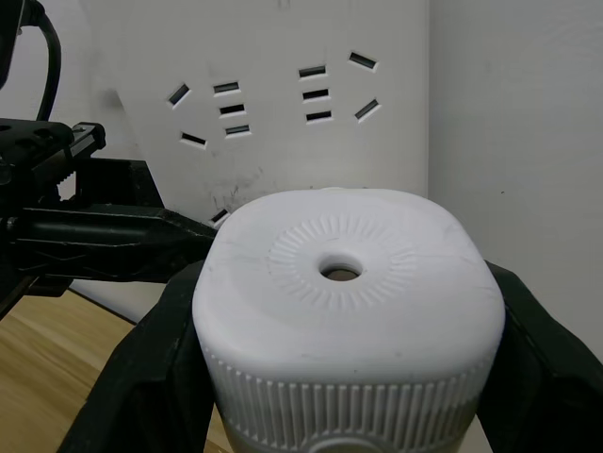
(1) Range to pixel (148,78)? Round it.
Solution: 9 centimeters
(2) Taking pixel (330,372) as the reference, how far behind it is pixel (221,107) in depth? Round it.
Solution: 4 centimeters
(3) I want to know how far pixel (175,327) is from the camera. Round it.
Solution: 6 centimeters
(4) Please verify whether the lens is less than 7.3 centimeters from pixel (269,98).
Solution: nope
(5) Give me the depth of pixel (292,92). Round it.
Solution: 9 centimeters
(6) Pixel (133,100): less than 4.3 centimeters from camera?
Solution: nope
